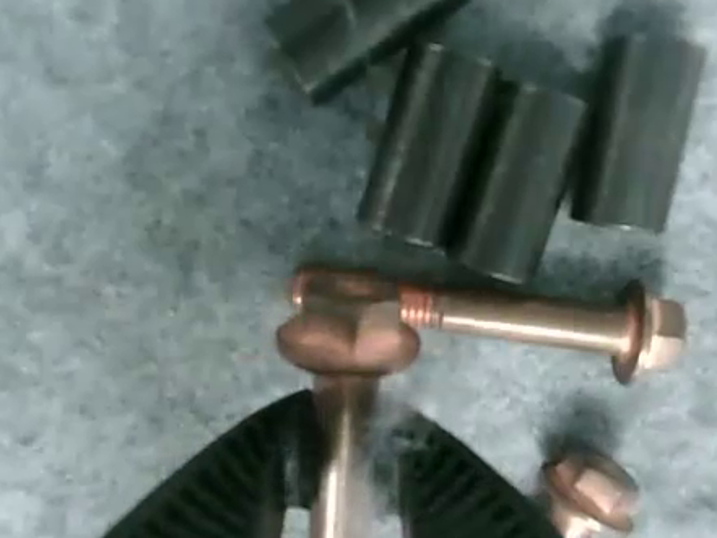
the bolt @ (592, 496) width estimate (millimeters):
17
